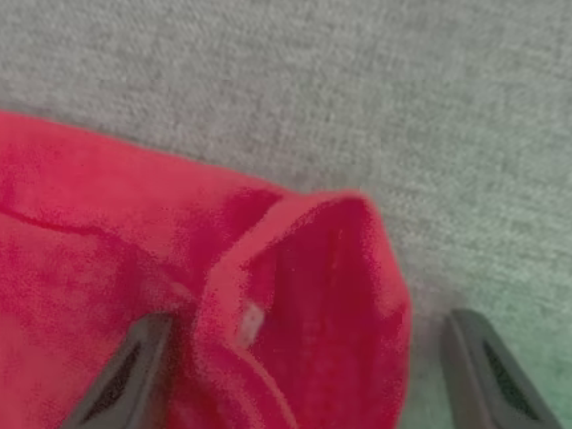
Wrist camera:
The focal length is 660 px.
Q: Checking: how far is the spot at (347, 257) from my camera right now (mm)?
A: 97 mm.
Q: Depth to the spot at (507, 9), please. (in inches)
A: 4.5 in.
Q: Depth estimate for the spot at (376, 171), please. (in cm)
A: 10.7 cm.
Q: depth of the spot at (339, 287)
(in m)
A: 0.098 m.
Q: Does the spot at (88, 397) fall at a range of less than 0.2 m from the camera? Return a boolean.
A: True
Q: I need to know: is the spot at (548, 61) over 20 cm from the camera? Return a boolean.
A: False
